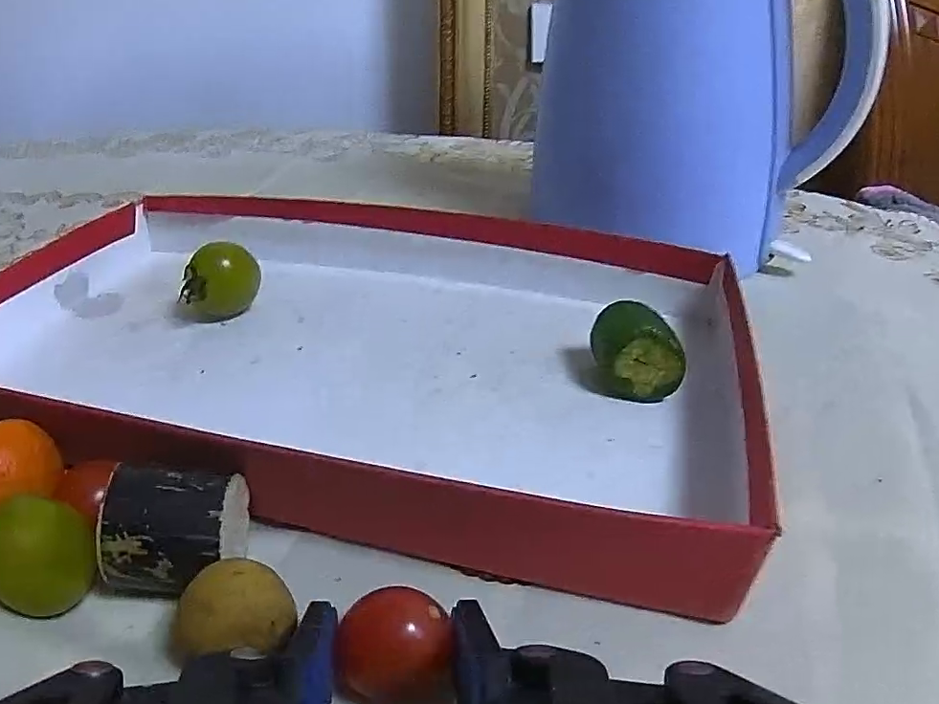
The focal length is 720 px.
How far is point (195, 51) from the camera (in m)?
0.986
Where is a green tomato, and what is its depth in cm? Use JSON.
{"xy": [220, 279], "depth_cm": 29.7}
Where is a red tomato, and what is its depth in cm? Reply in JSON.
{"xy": [396, 633], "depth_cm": 12.9}
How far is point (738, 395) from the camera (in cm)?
22.3
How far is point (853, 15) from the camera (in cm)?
26.7
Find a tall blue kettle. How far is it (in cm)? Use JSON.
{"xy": [667, 64], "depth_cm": 30.5}
